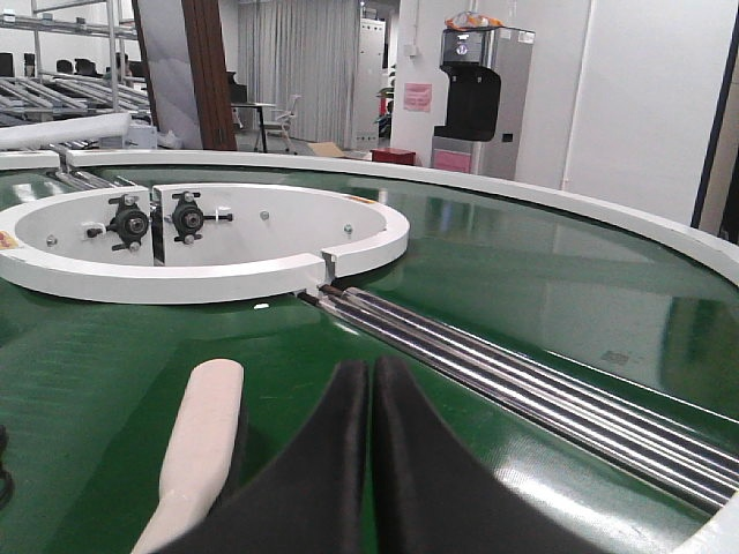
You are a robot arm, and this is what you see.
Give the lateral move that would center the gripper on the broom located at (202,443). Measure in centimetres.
9.4 left
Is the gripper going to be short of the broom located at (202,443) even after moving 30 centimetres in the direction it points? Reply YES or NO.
NO
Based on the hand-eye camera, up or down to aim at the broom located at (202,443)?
down
